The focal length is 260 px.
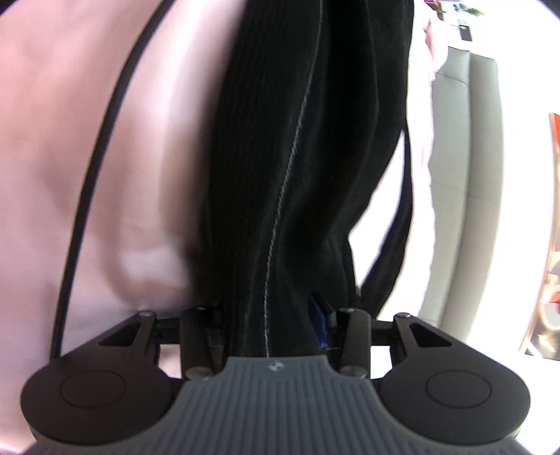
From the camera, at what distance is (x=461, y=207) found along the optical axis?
3.113ft

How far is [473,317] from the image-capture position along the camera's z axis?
924mm

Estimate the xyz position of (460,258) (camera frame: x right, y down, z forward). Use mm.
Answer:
(827, 100, 973)

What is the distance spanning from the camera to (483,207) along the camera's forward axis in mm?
935

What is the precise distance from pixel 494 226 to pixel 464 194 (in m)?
0.230

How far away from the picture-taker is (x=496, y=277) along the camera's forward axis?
90.4 centimetres

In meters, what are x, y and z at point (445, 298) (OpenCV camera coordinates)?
(0.751, 0.275, 0.975)

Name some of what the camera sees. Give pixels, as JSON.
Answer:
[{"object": "black pants", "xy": [301, 147]}]

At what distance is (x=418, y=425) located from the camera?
0.037 metres

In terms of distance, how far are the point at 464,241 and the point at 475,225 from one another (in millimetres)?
95

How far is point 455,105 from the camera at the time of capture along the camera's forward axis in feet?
3.027

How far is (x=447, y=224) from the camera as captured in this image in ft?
3.143

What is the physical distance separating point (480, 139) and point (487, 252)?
1.786 ft

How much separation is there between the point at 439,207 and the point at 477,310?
52.5 centimetres

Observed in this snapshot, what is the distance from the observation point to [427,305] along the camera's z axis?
3.220ft
